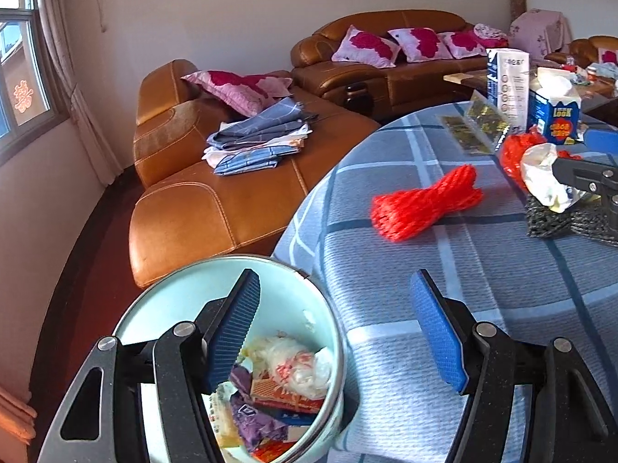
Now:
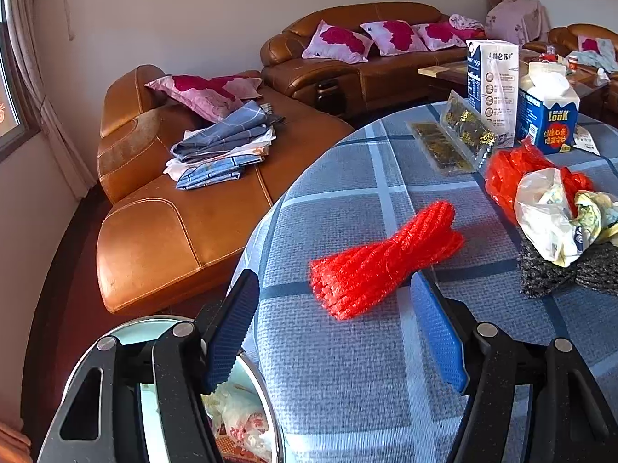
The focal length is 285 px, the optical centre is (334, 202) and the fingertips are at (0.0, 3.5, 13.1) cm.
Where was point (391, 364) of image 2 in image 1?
[434, 273]
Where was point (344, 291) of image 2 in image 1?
[398, 218]
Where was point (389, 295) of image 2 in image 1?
[429, 227]
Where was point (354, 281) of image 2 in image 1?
[406, 211]
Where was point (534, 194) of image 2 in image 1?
[534, 160]
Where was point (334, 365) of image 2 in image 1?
[390, 273]
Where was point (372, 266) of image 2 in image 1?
[418, 201]
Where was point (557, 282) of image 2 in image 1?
[556, 226]
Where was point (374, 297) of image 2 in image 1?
[419, 225]
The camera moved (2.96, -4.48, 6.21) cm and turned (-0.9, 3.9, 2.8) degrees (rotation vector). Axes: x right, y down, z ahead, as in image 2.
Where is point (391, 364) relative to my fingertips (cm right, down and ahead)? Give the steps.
Match in image 1: (434, 273)
Lens distortion: too large to triangulate
Estimated depth ≈ 13.6 cm
Right of the camera ≈ 3.1 cm
Down from the camera ≈ 8.9 cm
Offset = (right, down, depth) - fingertips = (3.1, 8.9, 13.6) - (0.0, 3.5, 13.1) = (3.1, 5.4, 0.5) cm
Between the fingers? no
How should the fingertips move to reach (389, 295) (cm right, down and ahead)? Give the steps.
Match in image 1: (429, 227)
Lens distortion: small
With the camera's turn undone = (429, 227) rotated by (0.9, -3.9, -2.8) degrees = (409, 218)
Parallax in y = 218 - 295 = -77 px
Pixels from centre = 218 - 202 = 16 px
Depth = (focal length · move down - pixels from centre · move ahead) / parallax = (285 · (-4.48) - 16 · 6.21) / (-77) = (-1276.8 - 99.36) / (-77) = -1376.16 / (-77) = 17.9 cm
Right of the camera ≈ 3.6 cm
Down from the camera ≈ 6.2 cm
Offset = (right, down, depth) - fingertips = (3.6, 6.2, 17.9) - (0.0, 3.5, 13.1) = (3.6, 2.7, 4.8) cm
Between the fingers? no
